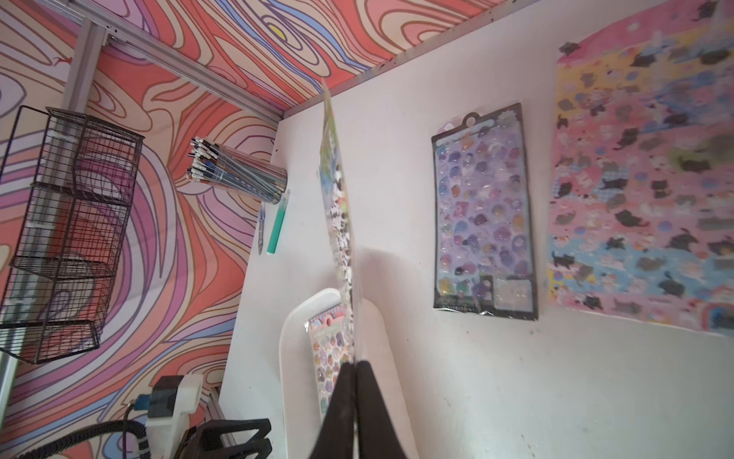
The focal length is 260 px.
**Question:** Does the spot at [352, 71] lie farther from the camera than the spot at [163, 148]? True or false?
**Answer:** False

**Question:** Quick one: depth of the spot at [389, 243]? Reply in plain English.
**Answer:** Roughly 34.3 cm from the viewpoint.

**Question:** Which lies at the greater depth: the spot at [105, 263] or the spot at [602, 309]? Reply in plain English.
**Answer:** Probably the spot at [105, 263].

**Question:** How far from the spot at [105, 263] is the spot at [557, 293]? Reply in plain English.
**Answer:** Best guess: 73.4 cm.

